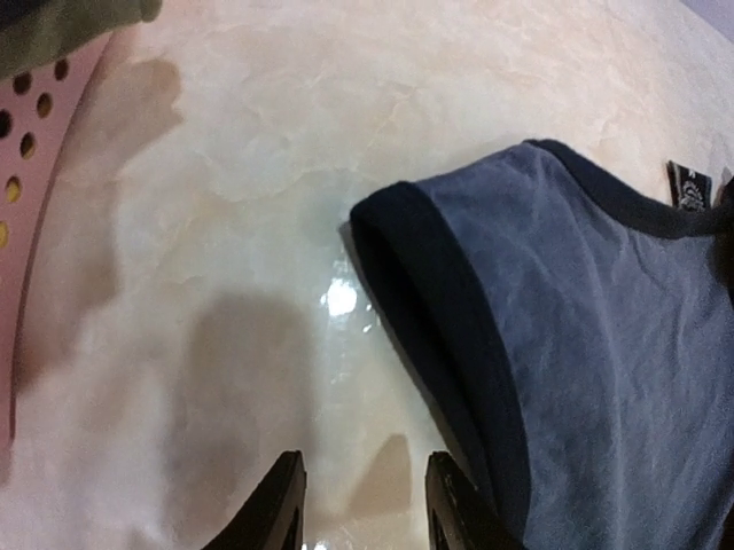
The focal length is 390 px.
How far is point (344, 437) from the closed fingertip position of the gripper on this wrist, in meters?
0.023

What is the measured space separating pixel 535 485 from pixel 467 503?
0.070 metres

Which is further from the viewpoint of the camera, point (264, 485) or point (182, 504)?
point (182, 504)

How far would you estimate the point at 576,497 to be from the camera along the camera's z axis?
0.110 metres

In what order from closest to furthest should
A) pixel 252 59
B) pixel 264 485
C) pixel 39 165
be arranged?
pixel 264 485, pixel 39 165, pixel 252 59

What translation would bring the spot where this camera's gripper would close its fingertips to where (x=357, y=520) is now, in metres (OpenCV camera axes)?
(-0.003, 0.030, 0.017)

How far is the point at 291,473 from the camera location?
8.0 centimetres

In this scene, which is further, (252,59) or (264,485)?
(252,59)

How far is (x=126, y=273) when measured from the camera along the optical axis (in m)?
0.111

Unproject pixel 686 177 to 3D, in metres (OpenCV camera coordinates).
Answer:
(0.174, -0.050, 0.157)

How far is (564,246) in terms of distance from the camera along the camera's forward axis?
0.122 meters

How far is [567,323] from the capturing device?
0.117 metres

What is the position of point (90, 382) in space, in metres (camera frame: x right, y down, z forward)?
(-0.090, 0.037, 0.103)

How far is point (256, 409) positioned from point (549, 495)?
4.24 inches

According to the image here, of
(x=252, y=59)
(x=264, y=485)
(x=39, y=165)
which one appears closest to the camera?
(x=264, y=485)

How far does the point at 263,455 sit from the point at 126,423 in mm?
46

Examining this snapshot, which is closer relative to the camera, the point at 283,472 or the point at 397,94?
the point at 283,472

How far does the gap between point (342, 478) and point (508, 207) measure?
3.99 inches

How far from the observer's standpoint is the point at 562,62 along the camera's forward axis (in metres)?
0.156

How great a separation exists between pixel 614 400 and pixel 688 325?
76 millimetres

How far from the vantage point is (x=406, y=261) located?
0.106 meters

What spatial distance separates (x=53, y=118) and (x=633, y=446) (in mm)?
252

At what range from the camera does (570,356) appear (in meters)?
0.114

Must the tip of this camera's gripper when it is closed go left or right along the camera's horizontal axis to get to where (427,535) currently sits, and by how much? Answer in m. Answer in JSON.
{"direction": "right", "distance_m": 0.021}

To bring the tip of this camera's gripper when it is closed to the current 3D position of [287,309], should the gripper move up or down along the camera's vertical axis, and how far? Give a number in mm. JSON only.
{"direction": "up", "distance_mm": 40}

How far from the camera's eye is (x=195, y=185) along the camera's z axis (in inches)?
4.69

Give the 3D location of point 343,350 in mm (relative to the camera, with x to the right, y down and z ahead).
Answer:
(-6, 25, 119)
